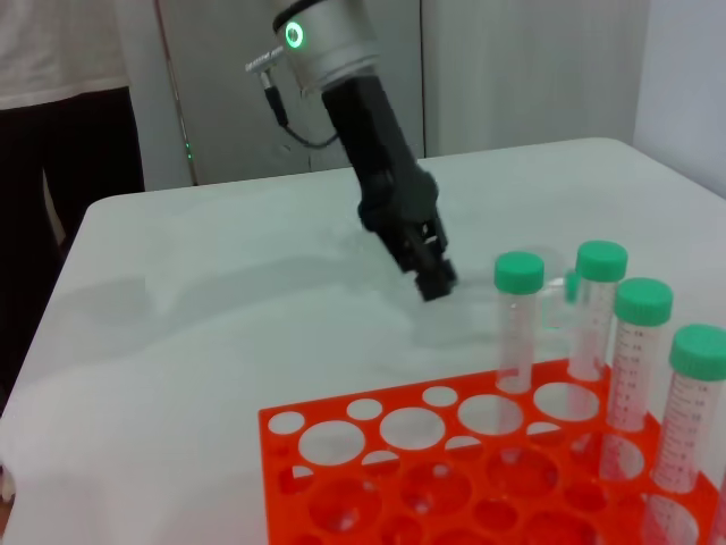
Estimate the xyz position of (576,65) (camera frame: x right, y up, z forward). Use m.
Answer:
(0.301, 0.306, 1.011)

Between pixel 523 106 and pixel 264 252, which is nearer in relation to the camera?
pixel 264 252

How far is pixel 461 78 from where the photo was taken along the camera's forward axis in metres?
1.461

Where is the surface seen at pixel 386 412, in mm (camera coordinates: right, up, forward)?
(8, -67, 332)

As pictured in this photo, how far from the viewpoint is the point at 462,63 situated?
1437 mm

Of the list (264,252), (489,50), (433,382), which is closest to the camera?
(433,382)

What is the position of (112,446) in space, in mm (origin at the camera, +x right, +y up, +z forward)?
(-151, -101, 406)

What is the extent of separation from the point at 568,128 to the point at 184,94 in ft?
3.652

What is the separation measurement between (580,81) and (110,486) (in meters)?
0.872

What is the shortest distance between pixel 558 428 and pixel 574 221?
1.212 ft

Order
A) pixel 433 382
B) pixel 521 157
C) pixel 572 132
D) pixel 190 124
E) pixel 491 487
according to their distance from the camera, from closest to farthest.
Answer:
pixel 491 487
pixel 433 382
pixel 521 157
pixel 572 132
pixel 190 124

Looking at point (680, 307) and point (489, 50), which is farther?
point (489, 50)

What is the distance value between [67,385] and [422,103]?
142.9 cm

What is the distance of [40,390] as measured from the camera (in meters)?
0.456

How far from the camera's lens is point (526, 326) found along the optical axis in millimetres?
324

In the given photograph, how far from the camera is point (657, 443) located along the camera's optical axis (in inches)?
11.79

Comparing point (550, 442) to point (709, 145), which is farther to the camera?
point (709, 145)

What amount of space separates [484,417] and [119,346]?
283mm

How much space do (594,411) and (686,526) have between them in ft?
0.226

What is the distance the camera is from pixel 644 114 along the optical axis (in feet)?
2.576

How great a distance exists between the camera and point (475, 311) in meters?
0.522

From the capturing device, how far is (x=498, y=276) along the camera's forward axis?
1.026 ft

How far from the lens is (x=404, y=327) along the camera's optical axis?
507 millimetres
